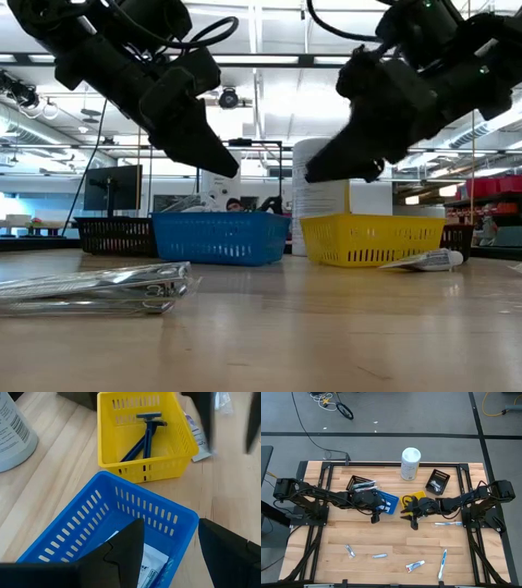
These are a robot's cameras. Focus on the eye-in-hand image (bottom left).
To aim the TCP right at the yellow bin at <126, 438>, is that up or down in the image?
up
how far forward must the claw go to be level with the blue bin at <121, 518>
Measure in m. Round it.
0.10 m
Is the robot's tool lined up with the blue bin at <121, 518>, allowing 0.04 m of error?
no
How far ahead along the tool axis is the yellow bin at <126, 438> from the TCP? Measure in m. Round it.
0.21 m
Give the lateral move that would center the gripper on the yellow bin at <126, 438>. Measure in m. Round it.
0.06 m left
